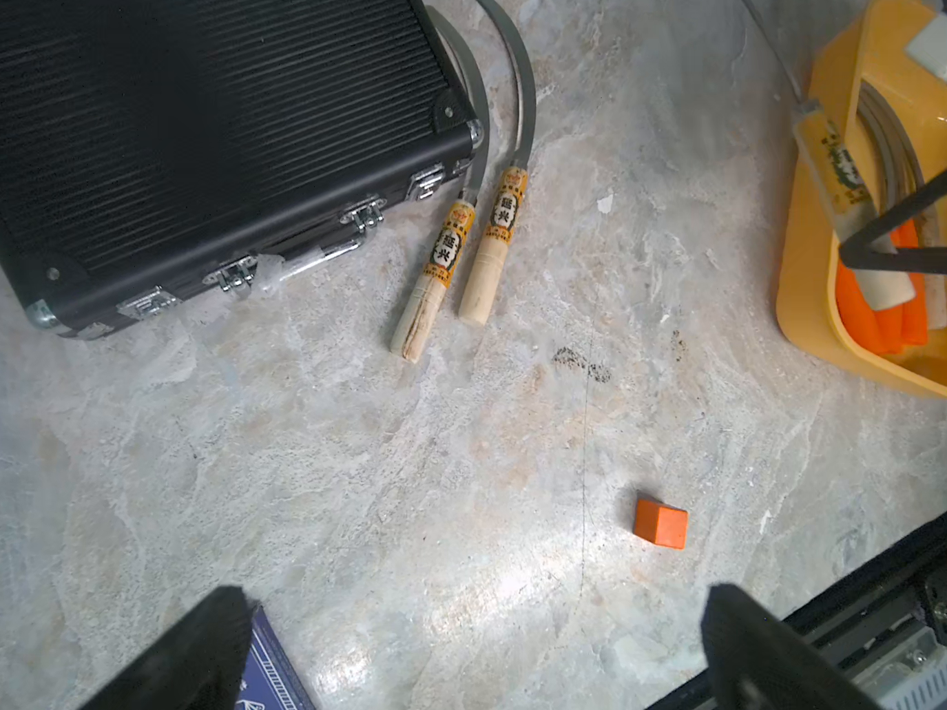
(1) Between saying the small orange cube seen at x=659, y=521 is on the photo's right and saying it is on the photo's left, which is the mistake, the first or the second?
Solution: the second
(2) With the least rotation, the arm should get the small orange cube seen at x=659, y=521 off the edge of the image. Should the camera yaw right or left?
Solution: left
